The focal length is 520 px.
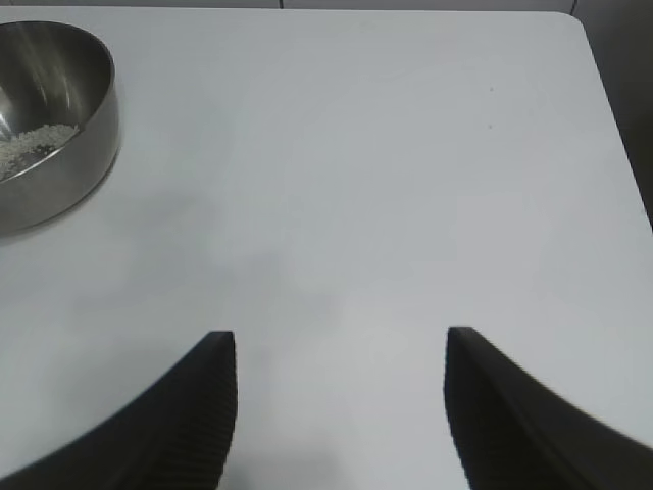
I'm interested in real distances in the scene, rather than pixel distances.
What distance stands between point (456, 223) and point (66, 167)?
0.961 feet

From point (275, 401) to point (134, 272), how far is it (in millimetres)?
149

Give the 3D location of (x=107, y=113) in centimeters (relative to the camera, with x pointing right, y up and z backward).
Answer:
(-16.7, 9.0, -39.7)

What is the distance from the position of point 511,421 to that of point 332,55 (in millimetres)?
537

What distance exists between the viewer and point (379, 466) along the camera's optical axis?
0.979ft

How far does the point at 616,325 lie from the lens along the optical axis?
13.93 inches

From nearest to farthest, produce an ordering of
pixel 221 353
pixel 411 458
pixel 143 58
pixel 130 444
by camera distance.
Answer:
pixel 130 444 → pixel 221 353 → pixel 411 458 → pixel 143 58

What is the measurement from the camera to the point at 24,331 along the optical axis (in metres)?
0.358

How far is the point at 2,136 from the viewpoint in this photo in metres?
0.479

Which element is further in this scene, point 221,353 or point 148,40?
point 148,40

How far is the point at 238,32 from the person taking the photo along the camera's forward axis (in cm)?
60.5

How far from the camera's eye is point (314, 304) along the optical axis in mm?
367

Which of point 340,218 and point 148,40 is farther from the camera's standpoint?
point 148,40

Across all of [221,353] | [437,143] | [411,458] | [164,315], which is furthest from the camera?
[437,143]

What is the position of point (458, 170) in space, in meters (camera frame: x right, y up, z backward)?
(0.111, 0.054, -0.451)

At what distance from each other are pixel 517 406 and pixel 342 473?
0.785 ft

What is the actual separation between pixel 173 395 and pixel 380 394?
25.4 cm

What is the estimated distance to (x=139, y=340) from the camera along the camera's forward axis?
0.352 meters

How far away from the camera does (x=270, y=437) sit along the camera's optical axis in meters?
0.310

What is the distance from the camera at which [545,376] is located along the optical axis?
0.331 metres

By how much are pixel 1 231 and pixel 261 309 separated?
0.201 metres

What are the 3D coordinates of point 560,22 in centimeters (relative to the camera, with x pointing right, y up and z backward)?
(26.4, 24.2, -60.6)

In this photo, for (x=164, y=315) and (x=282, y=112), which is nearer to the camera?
(x=164, y=315)
